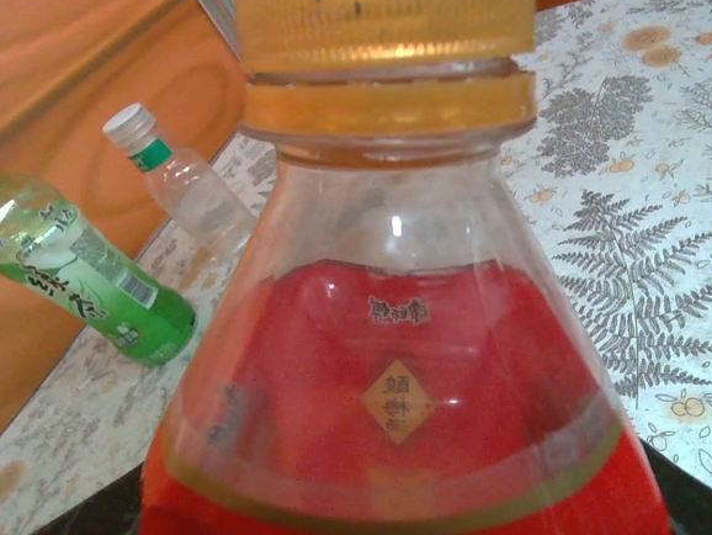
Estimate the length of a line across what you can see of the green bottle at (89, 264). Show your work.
Real size ≈ 6.0 cm
Opposite edges: (62, 307), (107, 239)
Size in pixels = √((107 − 62)² + (307 − 239)²) = 82 px
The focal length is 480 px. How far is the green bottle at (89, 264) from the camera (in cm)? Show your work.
Distance from the camera = focal length × real size ÷ size in pixels = 480 × 6.0 ÷ 82 = 35.1 cm
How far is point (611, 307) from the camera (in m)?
0.28
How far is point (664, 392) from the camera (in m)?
0.23
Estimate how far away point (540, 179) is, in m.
0.38
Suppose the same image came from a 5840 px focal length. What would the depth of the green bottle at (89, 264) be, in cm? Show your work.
Distance from the camera = focal length × real size ÷ size in pixels = 5840 × 6.0 ÷ 82 = 427.3 cm
